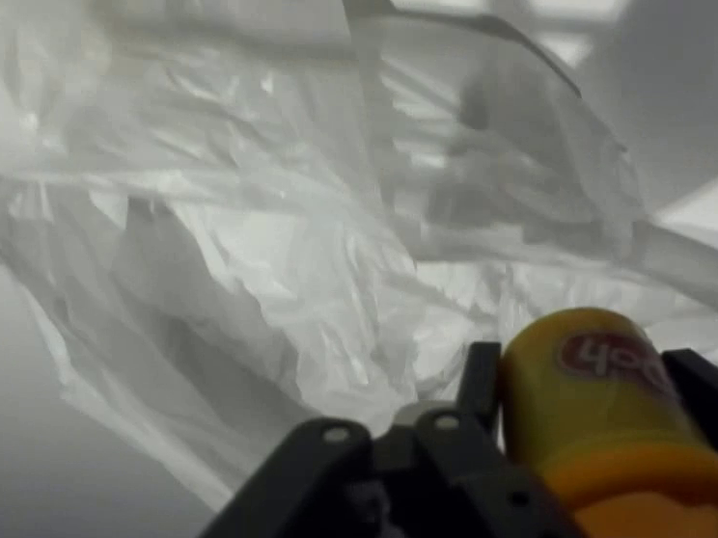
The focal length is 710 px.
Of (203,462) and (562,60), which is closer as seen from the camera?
(562,60)

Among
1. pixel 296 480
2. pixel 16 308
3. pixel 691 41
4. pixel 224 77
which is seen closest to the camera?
pixel 296 480

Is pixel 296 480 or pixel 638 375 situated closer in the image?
pixel 296 480

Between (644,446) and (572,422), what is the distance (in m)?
0.015

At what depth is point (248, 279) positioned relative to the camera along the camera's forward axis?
33.9 centimetres

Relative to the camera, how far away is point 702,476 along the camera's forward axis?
104mm

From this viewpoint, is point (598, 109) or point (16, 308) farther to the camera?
point (16, 308)

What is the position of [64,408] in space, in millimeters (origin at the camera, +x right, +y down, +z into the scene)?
(-199, 96, 512)

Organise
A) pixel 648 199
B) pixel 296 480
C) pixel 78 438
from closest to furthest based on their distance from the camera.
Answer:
pixel 296 480 → pixel 648 199 → pixel 78 438

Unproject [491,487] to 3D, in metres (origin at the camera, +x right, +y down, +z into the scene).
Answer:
(0.018, 0.030, 0.096)

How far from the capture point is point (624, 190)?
0.898 feet

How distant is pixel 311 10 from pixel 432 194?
0.227 ft

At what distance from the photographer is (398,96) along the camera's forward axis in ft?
0.796

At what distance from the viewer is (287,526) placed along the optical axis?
9.7 cm

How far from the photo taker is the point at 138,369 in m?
0.317

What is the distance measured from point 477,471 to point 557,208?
6.75 inches

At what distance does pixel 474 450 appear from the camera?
114 mm

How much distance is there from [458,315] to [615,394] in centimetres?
21.7

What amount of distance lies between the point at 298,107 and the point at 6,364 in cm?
34.8

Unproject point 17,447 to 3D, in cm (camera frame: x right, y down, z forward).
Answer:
(-25.3, 13.5, 56.7)

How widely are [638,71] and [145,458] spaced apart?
0.455 meters

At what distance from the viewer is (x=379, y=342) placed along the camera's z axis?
0.343 m

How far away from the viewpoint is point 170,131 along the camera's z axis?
0.212 metres
